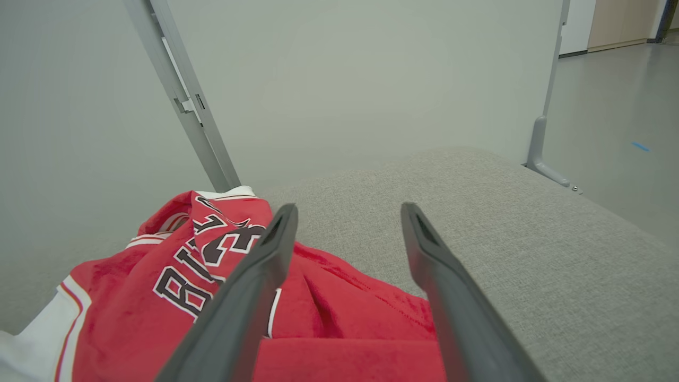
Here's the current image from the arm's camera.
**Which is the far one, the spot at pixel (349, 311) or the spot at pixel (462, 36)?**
That would be the spot at pixel (462, 36).

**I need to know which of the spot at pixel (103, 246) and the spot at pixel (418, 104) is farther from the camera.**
Farther: the spot at pixel (418, 104)

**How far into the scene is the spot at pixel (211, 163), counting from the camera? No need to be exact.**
70 centimeters from the camera.

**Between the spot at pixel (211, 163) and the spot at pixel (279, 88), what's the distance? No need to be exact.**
It comes to 27 centimeters.

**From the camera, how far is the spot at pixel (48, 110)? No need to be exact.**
Close to 57 centimeters.

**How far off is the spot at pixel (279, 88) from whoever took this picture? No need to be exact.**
64 centimeters.

